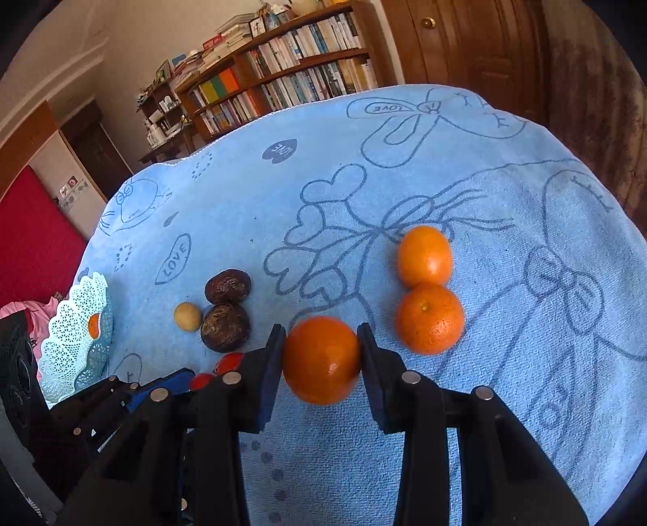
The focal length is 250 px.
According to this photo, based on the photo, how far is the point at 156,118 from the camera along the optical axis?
78.68 inches

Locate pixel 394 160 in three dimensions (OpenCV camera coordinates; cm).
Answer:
(8.3, -12.0, 25.3)

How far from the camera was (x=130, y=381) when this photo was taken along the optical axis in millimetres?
184

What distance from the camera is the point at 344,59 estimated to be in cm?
91.2

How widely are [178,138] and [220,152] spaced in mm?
1813

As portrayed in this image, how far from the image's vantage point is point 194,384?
5.63 inches

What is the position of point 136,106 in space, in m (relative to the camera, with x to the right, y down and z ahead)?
(-2.516, -2.193, 2.142)

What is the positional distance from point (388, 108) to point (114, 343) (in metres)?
0.545

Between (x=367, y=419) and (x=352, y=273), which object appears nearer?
(x=367, y=419)

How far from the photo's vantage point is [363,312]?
161 millimetres

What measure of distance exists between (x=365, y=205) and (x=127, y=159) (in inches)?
226.64

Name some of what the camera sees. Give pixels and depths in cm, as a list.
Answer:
- orange (321,359): 9.9 cm

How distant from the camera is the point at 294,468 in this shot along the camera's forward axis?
0.359ft

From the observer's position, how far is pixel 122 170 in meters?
3.881

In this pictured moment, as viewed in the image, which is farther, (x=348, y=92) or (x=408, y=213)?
(x=348, y=92)

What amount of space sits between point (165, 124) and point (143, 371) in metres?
2.819

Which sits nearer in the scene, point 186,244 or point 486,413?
point 486,413

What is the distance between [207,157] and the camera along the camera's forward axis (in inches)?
18.23
